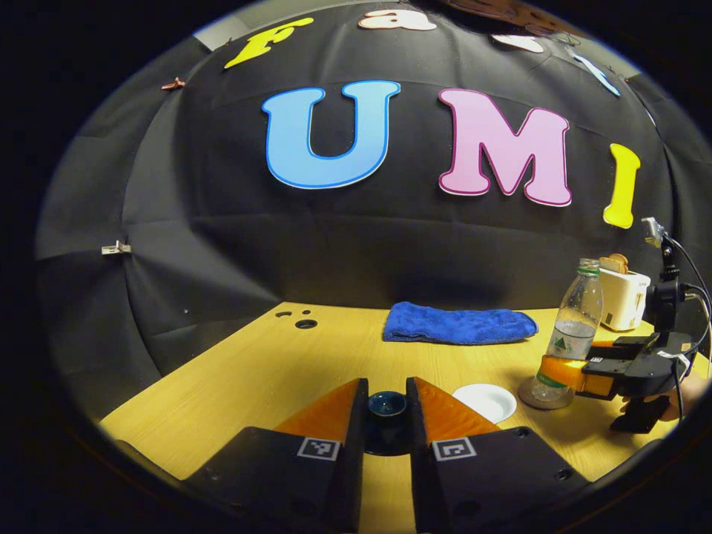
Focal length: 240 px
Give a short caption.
Two grippers at work below colourful wall letters
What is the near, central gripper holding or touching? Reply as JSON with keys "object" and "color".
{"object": "small round cup-like item", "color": "dark blue"}
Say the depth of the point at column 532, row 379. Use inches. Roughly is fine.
10 inches
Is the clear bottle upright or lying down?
The clear bottle is standing upright.
